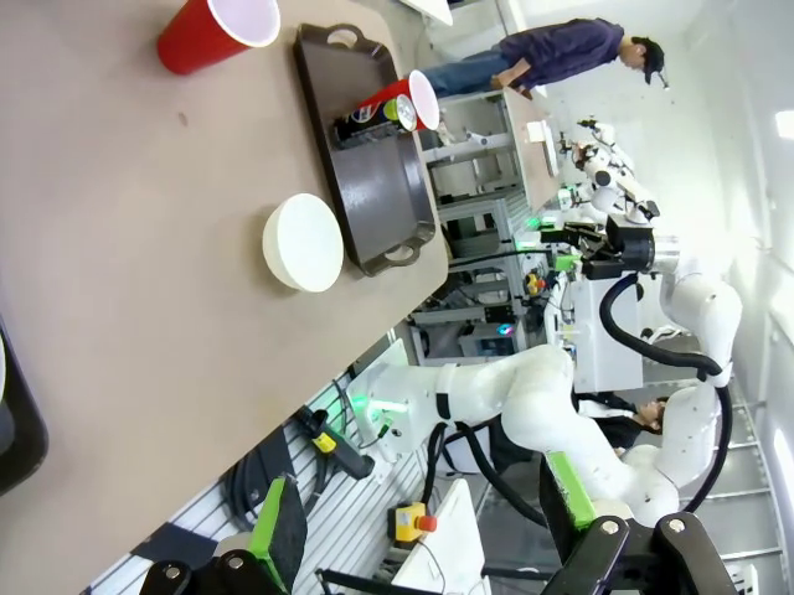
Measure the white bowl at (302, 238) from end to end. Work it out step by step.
Actual span ≈ 12.0 cm
Edges: (283, 204), (326, 289)
Span in the image = √((326 − 283)² + (289 − 204)²) = 95 px
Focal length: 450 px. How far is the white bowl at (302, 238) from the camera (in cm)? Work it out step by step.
Distance = focal length × actual span ÷ span in the image = 450 × 12.0 ÷ 95 = 56.8 cm
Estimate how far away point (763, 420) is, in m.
2.900
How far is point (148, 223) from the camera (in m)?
0.402
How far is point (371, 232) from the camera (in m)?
0.750
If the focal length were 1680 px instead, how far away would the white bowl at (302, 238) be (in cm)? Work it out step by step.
Distance = focal length × actual span ÷ span in the image = 1680 × 12.0 ÷ 95 = 212.2 cm
